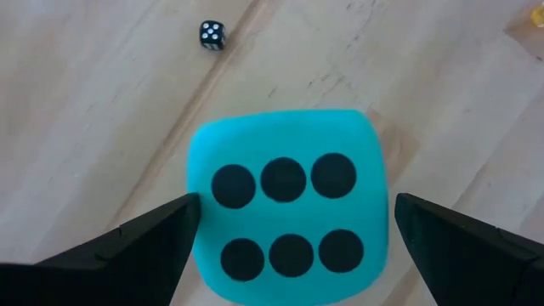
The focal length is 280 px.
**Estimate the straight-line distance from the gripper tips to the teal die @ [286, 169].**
16mm

